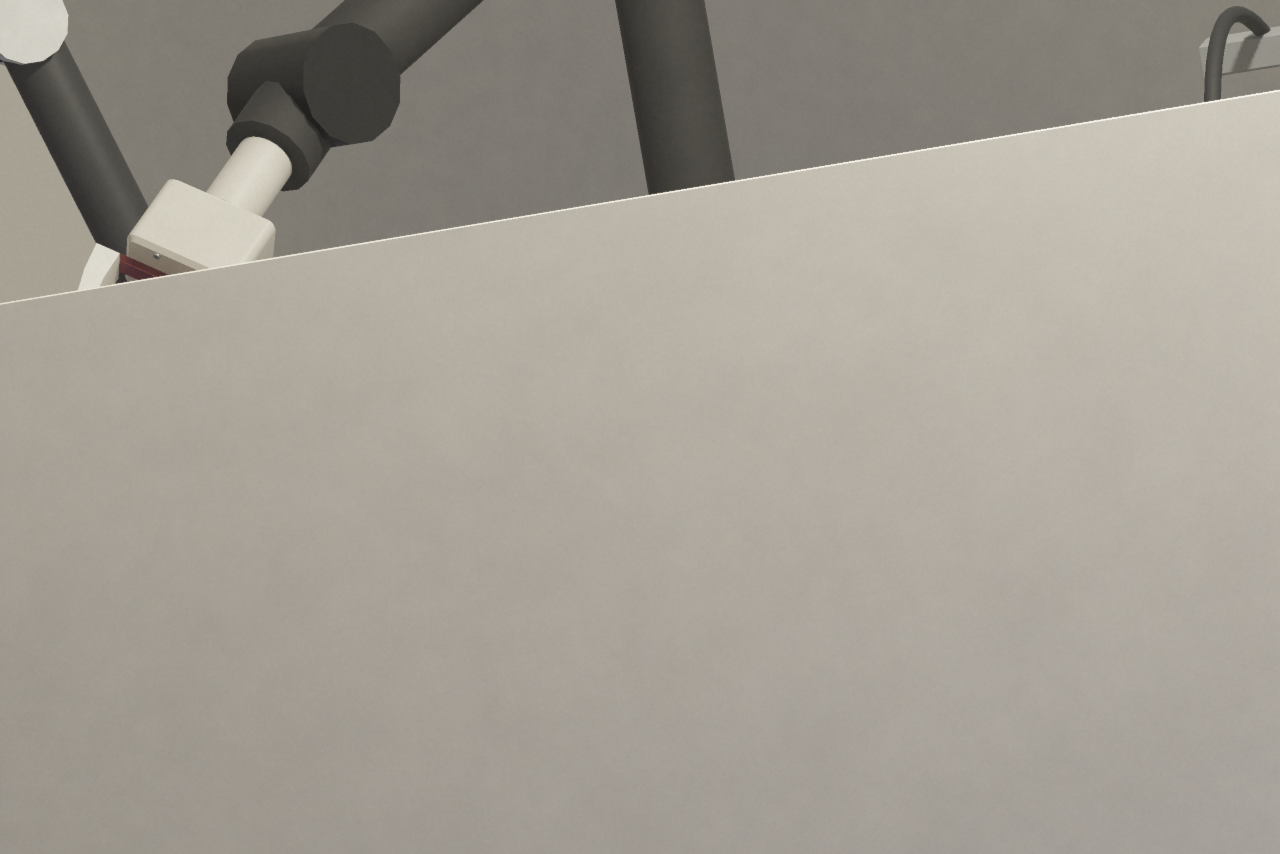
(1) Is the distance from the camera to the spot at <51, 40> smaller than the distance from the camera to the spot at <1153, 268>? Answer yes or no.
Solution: No
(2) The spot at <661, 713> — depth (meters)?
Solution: Roughly 2.26 meters from the viewpoint.
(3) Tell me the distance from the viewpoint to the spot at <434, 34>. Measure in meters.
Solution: The camera is 2.85 meters from the spot at <434, 34>.
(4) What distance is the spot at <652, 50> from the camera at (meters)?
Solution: About 2.95 meters from the camera.
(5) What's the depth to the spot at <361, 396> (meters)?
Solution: Maybe 2.25 meters.
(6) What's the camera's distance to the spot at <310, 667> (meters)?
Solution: The depth is 2.27 meters.
